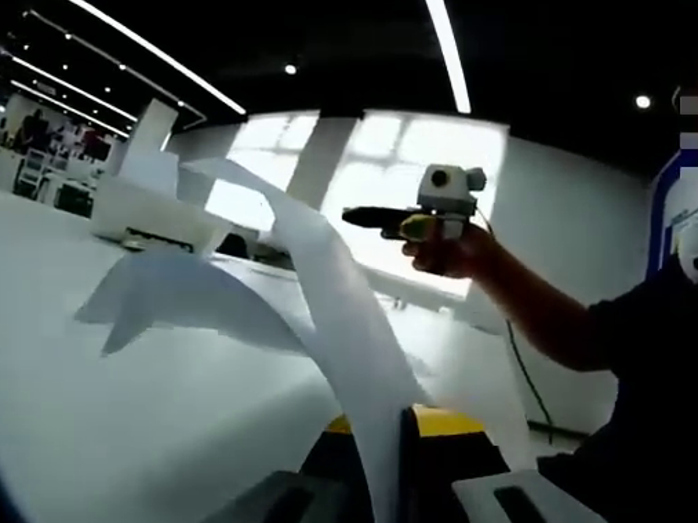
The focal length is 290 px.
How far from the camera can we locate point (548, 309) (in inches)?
13.32

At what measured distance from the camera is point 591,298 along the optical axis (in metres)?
1.695

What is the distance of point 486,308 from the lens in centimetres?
216.5

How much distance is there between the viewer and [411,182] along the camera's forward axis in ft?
8.625

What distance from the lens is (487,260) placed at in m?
0.374

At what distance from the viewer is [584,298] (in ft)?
5.661
